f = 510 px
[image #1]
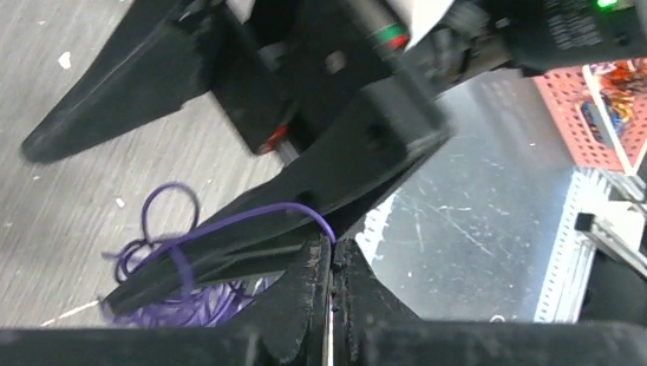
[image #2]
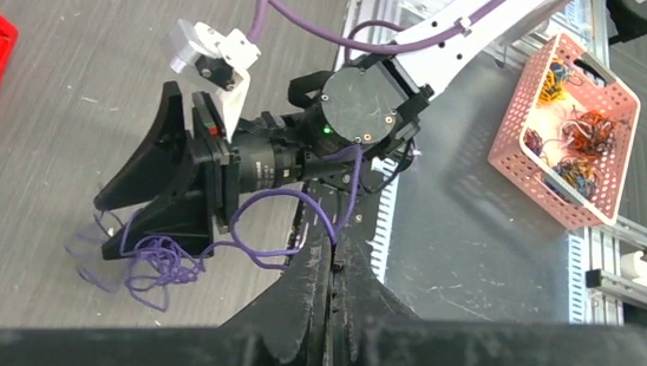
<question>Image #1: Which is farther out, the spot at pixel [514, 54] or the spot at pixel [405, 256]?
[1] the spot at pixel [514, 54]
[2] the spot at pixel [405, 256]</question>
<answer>2</answer>
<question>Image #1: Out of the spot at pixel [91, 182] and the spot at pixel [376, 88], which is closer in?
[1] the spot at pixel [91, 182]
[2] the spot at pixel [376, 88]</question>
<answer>2</answer>
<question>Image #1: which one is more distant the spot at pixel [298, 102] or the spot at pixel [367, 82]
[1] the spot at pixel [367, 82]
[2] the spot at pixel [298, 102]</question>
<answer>2</answer>
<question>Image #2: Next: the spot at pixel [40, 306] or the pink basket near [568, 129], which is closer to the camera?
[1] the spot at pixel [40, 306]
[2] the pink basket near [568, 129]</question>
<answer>1</answer>
